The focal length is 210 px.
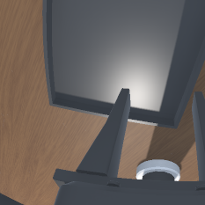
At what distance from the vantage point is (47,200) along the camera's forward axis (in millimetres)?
683

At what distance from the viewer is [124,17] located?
8.53 inches

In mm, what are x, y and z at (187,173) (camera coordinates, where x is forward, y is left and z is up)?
(405, -174, -158)

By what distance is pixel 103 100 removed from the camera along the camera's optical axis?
30.5 cm

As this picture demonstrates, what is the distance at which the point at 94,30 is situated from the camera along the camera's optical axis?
0.236 m

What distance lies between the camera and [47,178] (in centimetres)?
54.9

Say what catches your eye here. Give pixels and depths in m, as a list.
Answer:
- tray [127, 27]: 0.224 m

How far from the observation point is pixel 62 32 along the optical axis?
248 mm

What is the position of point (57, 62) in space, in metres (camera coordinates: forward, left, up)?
(0.278, 0.062, 0.053)

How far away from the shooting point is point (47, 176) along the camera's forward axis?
1.754 ft

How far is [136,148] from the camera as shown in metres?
0.370
